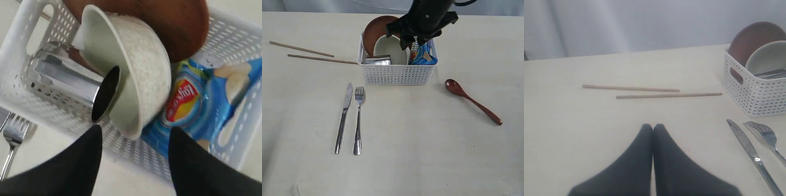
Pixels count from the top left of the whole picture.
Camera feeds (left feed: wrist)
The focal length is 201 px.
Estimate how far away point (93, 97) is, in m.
0.176
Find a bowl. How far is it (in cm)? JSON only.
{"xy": [139, 69], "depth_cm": 13.1}
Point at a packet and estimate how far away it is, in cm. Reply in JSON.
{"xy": [196, 106], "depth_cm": 16.4}
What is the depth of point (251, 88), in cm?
15.9
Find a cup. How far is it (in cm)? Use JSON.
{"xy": [70, 78], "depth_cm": 18.0}
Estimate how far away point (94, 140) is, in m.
0.097
